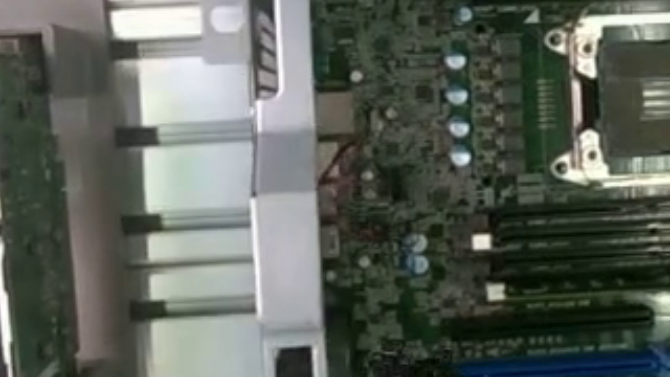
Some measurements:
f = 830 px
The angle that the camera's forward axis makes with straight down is 6°.
